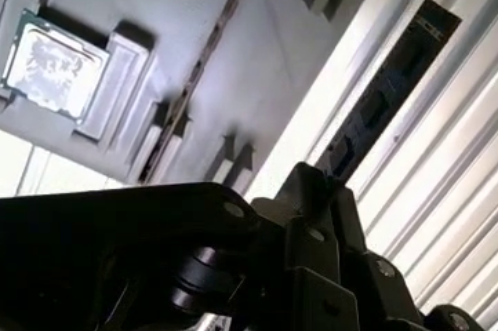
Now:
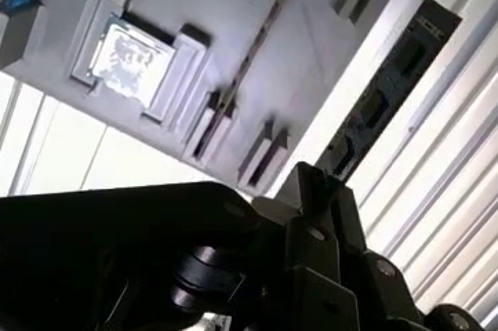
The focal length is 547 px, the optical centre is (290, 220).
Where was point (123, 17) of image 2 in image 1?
[40, 14]
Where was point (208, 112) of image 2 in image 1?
[154, 129]
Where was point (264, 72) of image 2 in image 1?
[221, 77]
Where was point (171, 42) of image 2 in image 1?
[104, 44]
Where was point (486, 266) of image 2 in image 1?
[480, 287]
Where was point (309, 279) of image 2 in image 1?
on the gripper
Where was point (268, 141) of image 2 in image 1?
[229, 159]
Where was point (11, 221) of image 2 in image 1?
on the gripper
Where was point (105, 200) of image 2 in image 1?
on the gripper
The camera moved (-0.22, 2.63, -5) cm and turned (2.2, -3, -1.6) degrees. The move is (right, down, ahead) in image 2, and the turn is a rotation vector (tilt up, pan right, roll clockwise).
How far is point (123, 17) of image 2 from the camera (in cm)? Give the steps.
In image 1: (40, 14)
Lens distortion: small
Without the rotation = (40, 14) rotated by (-2.2, 3, 1.6) degrees = (82, 36)
Shift in x = 82 − 123 = -41 px
Pixels from centre = 82 − 290 = -208 px
Depth = (focal length × move right − pixels from centre × move ahead) ÷ shift = (547 × (-0.22) − (-208) × (-5)) ÷ (-41) = (-120.34 − 1040) ÷ (-41) = -1160.34 ÷ (-41) = 28.3 cm
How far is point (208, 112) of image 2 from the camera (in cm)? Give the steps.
In image 1: (154, 129)
Lens distortion: small
Without the rotation = (154, 129) rotated by (-2.2, 3, 1.6) degrees = (187, 148)
Shift in y = 148 − 112 = 36 px
Pixels from centre = 148 − 220 = -72 px
Depth = (focal length × move down − pixels from centre × move ahead) ÷ shift = (547 × 2.63 − (-72) × (-5)) ÷ 36 = (1438.61 − 360) ÷ 36 = 1078.61 ÷ 36 = 30.0 cm
